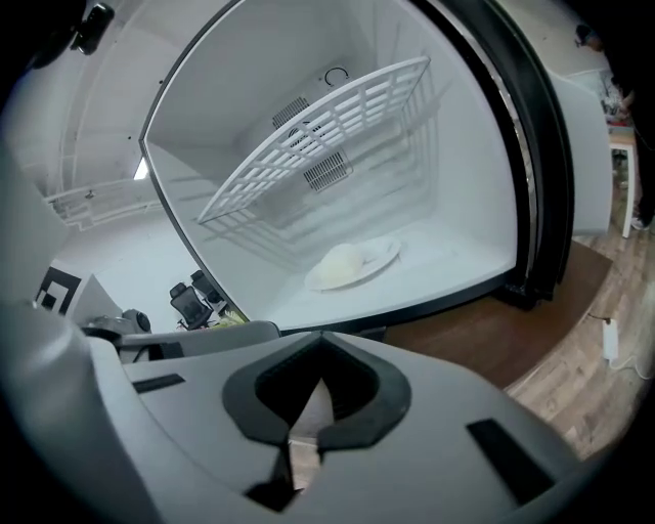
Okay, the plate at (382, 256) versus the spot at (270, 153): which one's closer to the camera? The spot at (270, 153)
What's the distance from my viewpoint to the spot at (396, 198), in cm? ~28.8 cm
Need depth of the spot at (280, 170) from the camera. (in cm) ~22.7 cm
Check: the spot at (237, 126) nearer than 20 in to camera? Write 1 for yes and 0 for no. 1
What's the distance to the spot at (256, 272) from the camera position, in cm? ~28.5 cm
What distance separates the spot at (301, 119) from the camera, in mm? ~116 mm
